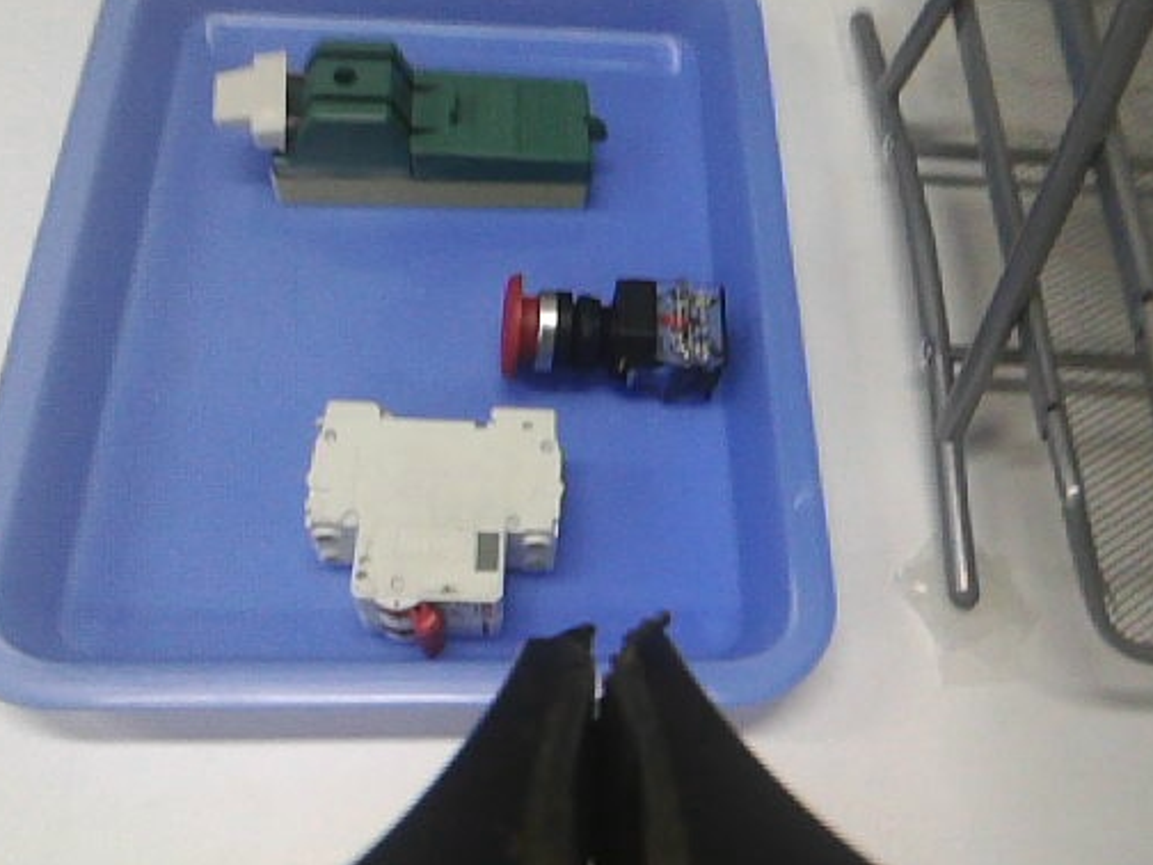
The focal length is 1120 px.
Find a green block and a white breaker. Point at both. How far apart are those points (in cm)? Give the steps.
Green block: pixel (442, 122), depth ≈ 41.1 cm
White breaker: pixel (442, 522), depth ≈ 33.4 cm
Gap across the image ≈ 14.1 cm
Depth gap = 41.1 - 33.4 = 7.7 cm
Total distance = √(gap across the image² + depth gap²) = √(14.1² + 7.7²) = 16.1 cm
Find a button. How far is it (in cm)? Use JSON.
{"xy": [616, 330], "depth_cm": 38.0}
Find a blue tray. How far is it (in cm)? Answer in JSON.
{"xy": [136, 364], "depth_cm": 38.0}
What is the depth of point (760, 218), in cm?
40.9
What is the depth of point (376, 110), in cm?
39.2
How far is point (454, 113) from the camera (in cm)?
41.1
